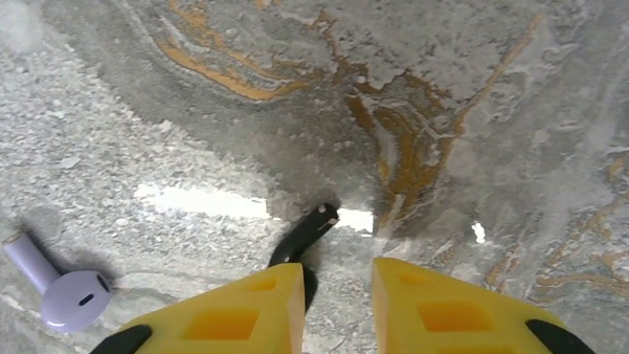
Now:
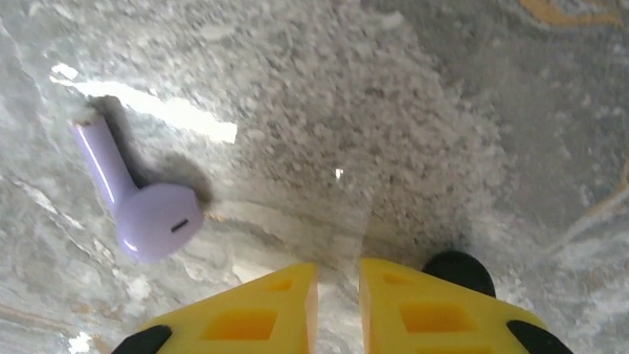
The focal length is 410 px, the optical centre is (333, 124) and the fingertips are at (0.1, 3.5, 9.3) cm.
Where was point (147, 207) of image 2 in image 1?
[60, 290]
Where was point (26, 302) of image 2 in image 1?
out of view
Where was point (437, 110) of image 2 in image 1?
[226, 175]
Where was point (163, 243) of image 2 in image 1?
[84, 314]
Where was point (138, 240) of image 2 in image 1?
[63, 314]
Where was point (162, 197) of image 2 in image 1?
[75, 280]
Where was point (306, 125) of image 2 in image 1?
[148, 207]
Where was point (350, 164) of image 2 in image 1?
[190, 228]
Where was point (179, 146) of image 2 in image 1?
[80, 242]
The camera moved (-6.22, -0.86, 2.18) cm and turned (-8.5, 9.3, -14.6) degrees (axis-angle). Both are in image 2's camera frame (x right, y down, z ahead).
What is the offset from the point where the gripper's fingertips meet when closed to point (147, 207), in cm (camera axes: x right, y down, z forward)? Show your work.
Same point in image 1: (60, 290)
Lens distortion: small
Corrected for the turn = (60, 290) rotated by (8.5, -9.3, 14.6) degrees = (-65, 152)
Disparity in x = -65 - 147 = -212 px
Pixels from centre = -65 - 333 = -398 px
Depth = (focal length * move right - pixels from centre * move ahead) / disparity = (410 * (-6.22) - (-398) * 2.18) / (-212) = (-2550.2 - (-867.64)) / (-212) = -1682.56 / (-212) = 7.9 cm
Right of the camera = (x - centre x) * depth / focal length = (147 - 333) * 7.9 / 410 = -3.6 cm
Down from the camera = (y - centre y) * depth / focal length = (207 - 124) * 7.9 / 410 = 1.6 cm
Offset = (right, down, depth) - fingertips = (-3.6, 1.6, 7.9) - (0.1, 3.5, 9.3) = (-3.7, -1.9, -1.4) cm
Between the fingers? no
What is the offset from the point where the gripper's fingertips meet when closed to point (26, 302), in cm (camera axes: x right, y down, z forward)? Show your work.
Same point in image 1: out of view, so can't triangulate
Depth by eye: about 10.7 cm
Right of the camera = (x - centre x) * depth / focal length = (26 - 333) * 10.7 / 410 = -8.0 cm
Down from the camera = (y - centre y) * depth / focal length = (302 - 124) * 10.7 / 410 = 4.6 cm
Offset = (right, down, depth) - fingertips = (-8.0, 4.6, 10.7) - (0.1, 3.5, 9.3) = (-8.1, 1.1, 1.4) cm
Between the fingers? no
